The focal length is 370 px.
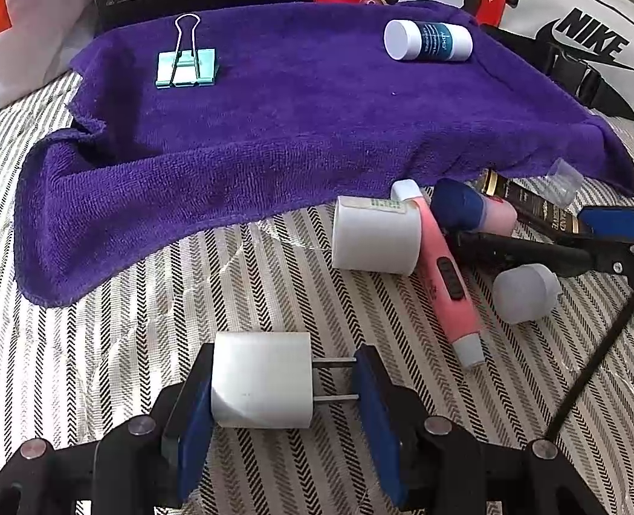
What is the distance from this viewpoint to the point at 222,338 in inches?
4.06

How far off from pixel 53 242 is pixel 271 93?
0.161 meters

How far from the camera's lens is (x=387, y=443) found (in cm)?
7.7

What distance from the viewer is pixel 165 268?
0.470 feet

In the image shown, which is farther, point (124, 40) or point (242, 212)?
point (124, 40)

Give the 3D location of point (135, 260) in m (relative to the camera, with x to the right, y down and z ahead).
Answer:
(-0.076, 0.001, 0.143)

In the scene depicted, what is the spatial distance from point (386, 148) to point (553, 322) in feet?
0.356

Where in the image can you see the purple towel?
[294,132]

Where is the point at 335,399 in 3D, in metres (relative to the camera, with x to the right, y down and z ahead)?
(0.007, 0.045, 0.113)

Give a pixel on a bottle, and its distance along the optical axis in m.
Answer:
(428, 41), 0.257 m

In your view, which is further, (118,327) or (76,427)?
(118,327)

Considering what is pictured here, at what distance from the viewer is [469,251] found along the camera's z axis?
142 mm

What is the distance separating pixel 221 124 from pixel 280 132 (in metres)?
0.035

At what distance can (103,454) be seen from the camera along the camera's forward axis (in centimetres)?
5.9

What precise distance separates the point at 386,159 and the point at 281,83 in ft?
0.390

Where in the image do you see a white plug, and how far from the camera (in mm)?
(263, 379), 96 mm

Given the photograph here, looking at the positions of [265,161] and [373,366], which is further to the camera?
[265,161]

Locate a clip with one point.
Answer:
[188, 68]

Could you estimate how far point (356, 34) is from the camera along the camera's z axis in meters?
0.286

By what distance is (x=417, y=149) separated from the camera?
15.7cm

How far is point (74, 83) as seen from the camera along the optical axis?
0.244 meters
